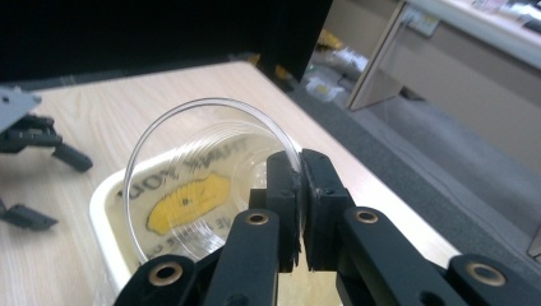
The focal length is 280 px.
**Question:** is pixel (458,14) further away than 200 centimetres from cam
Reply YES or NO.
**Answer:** NO.

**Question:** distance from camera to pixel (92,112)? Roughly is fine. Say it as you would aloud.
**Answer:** Forty-two centimetres.

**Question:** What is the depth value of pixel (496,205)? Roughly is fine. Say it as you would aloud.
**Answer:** One hundred forty-nine centimetres.

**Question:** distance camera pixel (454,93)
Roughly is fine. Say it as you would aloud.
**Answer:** One hundred thirty-four centimetres.

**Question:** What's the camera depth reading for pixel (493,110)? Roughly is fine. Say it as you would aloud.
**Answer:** One hundred twenty-four centimetres.

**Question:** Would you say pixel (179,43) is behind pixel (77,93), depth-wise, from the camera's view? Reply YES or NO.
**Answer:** YES.

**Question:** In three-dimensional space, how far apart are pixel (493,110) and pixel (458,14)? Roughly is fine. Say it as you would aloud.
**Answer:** Forty-five centimetres.

